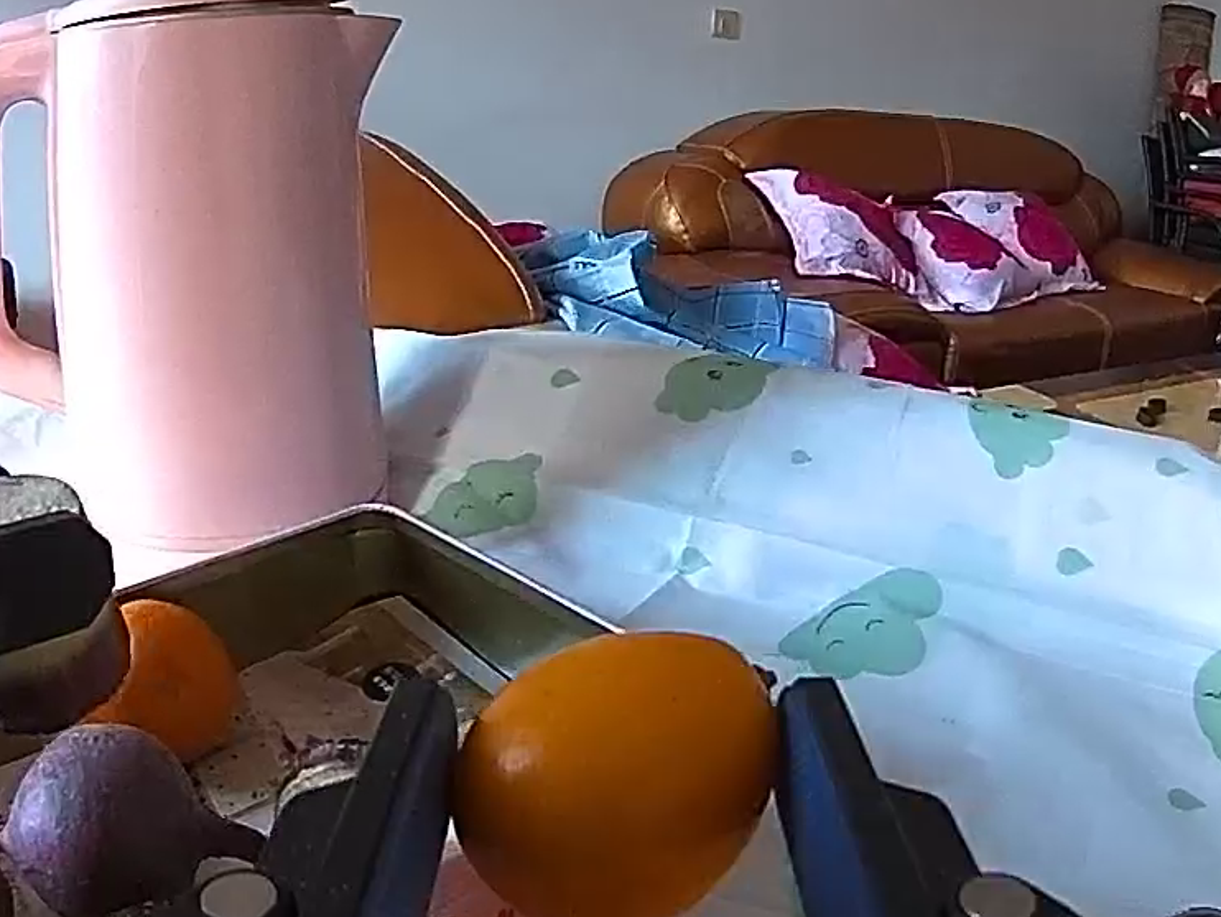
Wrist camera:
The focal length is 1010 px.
* **the orange at column 609, row 786 span across:** 4.0 cm.
